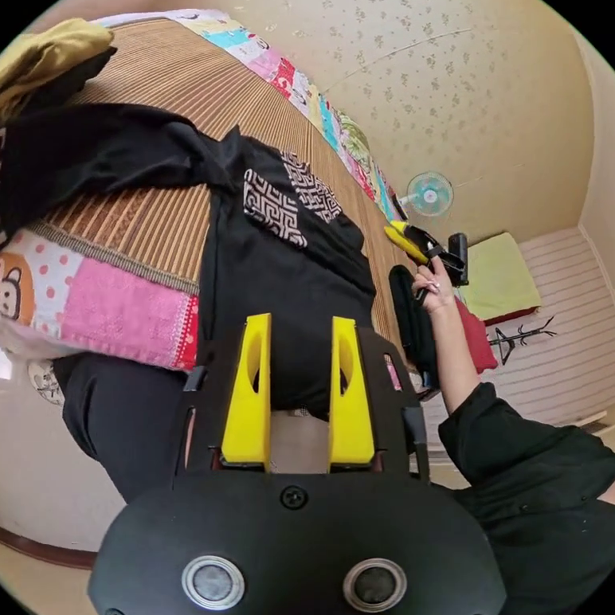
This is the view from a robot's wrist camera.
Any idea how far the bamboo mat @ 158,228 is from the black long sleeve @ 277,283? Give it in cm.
20.1 centimeters
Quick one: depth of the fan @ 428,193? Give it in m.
1.708 meters
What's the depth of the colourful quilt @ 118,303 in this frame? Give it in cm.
18.5 centimeters
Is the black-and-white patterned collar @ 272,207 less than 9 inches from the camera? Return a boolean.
False
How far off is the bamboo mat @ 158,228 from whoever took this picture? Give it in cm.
23.6 centimeters
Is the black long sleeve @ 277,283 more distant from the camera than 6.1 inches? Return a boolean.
True
